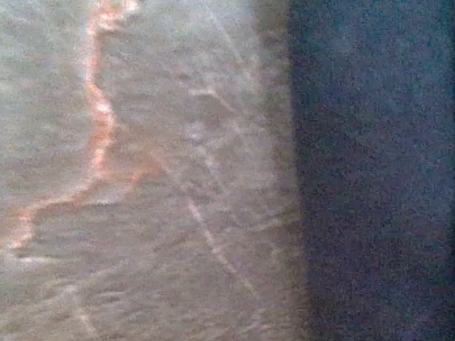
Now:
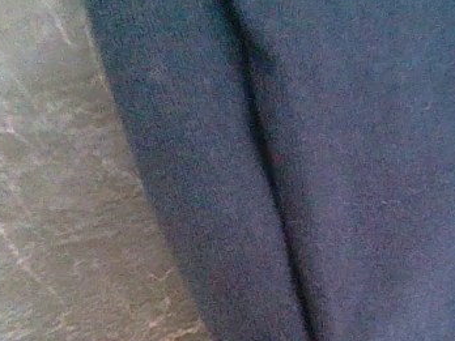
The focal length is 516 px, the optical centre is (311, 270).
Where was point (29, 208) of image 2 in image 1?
[227, 187]
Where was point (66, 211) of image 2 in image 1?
[267, 189]
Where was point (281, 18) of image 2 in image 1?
out of view
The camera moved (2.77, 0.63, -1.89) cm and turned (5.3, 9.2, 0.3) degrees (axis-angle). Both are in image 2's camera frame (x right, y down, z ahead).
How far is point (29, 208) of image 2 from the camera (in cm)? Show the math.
Same point in image 1: (227, 187)
Lens distortion: small
With the camera's turn undone = (227, 187) rotated by (-5.3, -9.2, -0.3) degrees = (140, 234)
Parallax in x = 140 - 29 = 111 px
Pixels from centre = 140 - 311 = -171 px
Depth = (focal length * move right - pixels from centre * move ahead) / parallax = (516 * 2.77 - (-171) * (-1.89)) / 111 = (1429.32 - 323.19) / 111 = 1106.13 / 111 = 10.0 cm
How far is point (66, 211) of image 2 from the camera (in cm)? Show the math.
Same point in image 1: (267, 189)
Lens distortion: small
With the camera's turn undone = (267, 189) rotated by (-5.3, -9.2, -0.3) degrees = (182, 236)
Parallax in x = 182 - 66 = 116 px
Pixels from centre = 182 - 311 = -129 px
Depth = (focal length * move right - pixels from centre * move ahead) / parallax = (516 * 2.77 - (-129) * (-1.89)) / 116 = (1429.32 - 243.81) / 116 = 1185.51 / 116 = 10.2 cm
